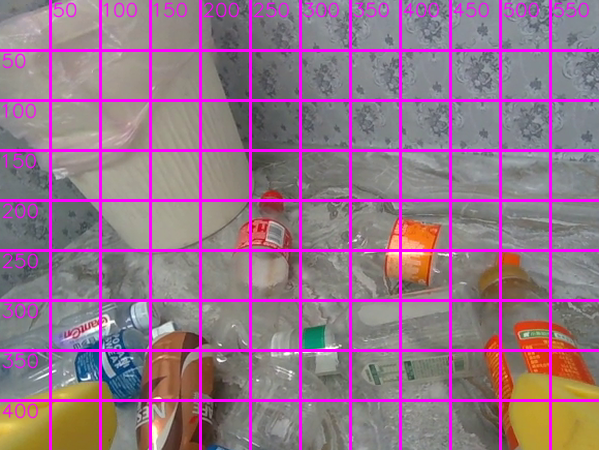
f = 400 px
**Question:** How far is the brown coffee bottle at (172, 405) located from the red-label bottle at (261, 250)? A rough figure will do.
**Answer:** About 7 inches

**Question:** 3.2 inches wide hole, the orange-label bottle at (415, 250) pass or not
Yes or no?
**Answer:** Yes

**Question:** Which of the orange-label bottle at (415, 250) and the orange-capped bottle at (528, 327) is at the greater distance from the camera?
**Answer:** The orange-label bottle

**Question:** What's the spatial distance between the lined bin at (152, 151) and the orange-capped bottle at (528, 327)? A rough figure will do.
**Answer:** About 16 inches

